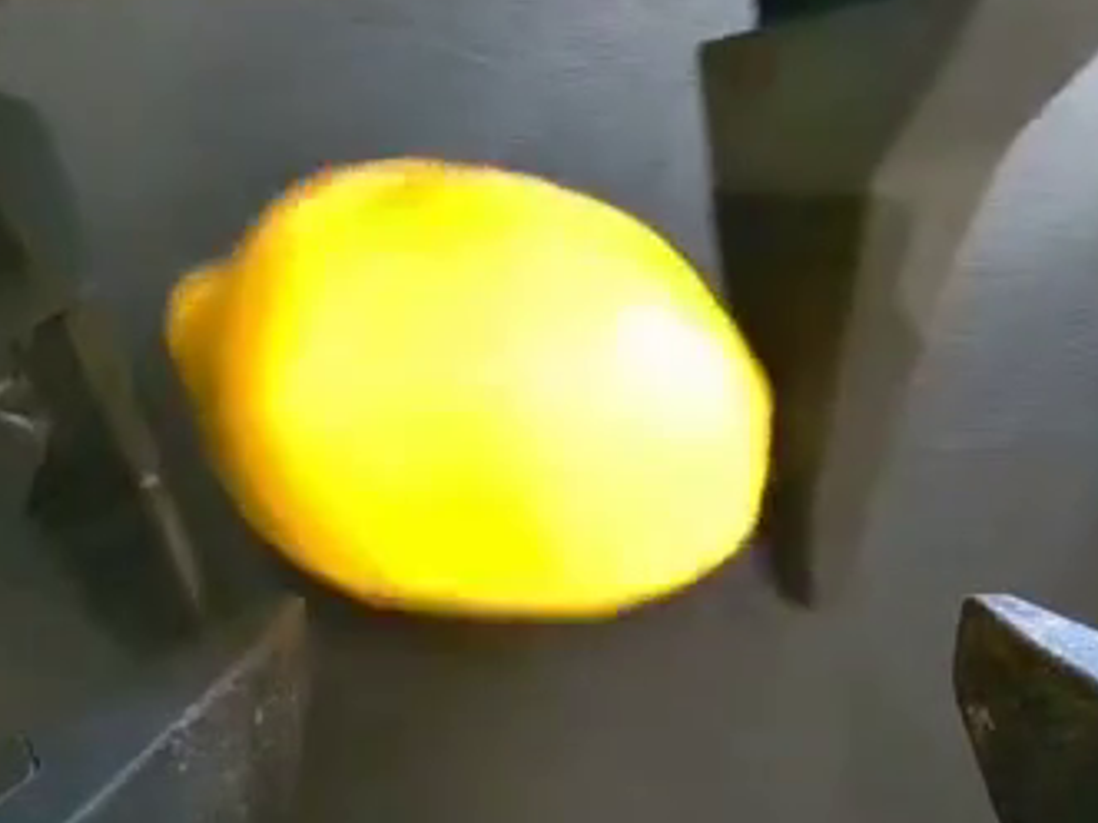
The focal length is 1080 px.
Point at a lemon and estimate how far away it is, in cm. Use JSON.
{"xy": [466, 379], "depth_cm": 11.1}
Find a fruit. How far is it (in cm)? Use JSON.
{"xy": [210, 379], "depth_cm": 11.6}
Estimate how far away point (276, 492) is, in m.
0.114
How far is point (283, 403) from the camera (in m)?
0.111
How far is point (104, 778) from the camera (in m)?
0.069
